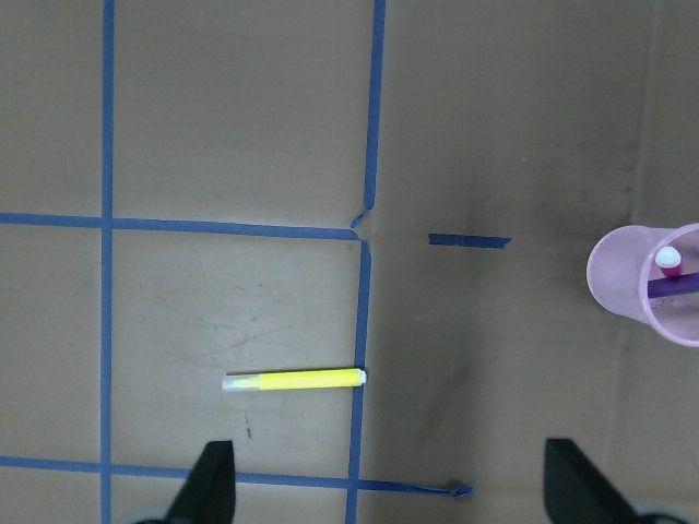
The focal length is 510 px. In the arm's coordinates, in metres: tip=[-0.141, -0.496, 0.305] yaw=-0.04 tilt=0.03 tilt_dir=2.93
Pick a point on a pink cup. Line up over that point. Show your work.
Pink cup: at (623, 266)
Spot straight below the gripper: (374, 293)
Offset right in the image ≈ 0.192 m
Offset up in the image ≈ 0.031 m
Image right, in the arm's axes = (cos(yaw), sin(yaw)) = (cos(-0.04), sin(-0.04)) = (0.999, -0.040)
Image up, in the arm's axes = (-sin(yaw), cos(yaw)) = (0.040, 0.999)
Move = offset right * image right + offset up * image up = 0.192 * (0.999, -0.040) + 0.031 * (0.040, 0.999) = (0.193, 0.023) m
New position = tip + move = (-0.141, -0.496) + (0.193, 0.023) = (0.052, -0.473) m
Distance to move = sqrt(0.193^2 + 0.023^2) = 0.194 m
Already lined up (within 0.02 m)? 0.194 >= 0.02, so no
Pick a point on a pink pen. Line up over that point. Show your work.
Pink pen: at (668, 259)
Spot straight below the gripper: (374, 293)
Offset right in the image ≈ 0.199 m
Offset up in the image ≈ 0.041 m
Image right, in the arm's axes = (cos(yaw), sin(yaw)) = (cos(-0.04), sin(-0.04)) = (0.999, -0.040)
Image up, in the arm's axes = (-sin(yaw), cos(yaw)) = (0.040, 0.999)
Move = offset right * image right + offset up * image up = 0.199 * (0.999, -0.040) + 0.041 * (0.040, 0.999) = (0.200, 0.033) m
New position = tip + move = (-0.141, -0.496) + (0.200, 0.033) = (0.059, -0.463) m
Distance to move = sqrt(0.200^2 + 0.033^2) = 0.203 m
Already lined up (within 0.02 m)? 0.203 >= 0.02, so no
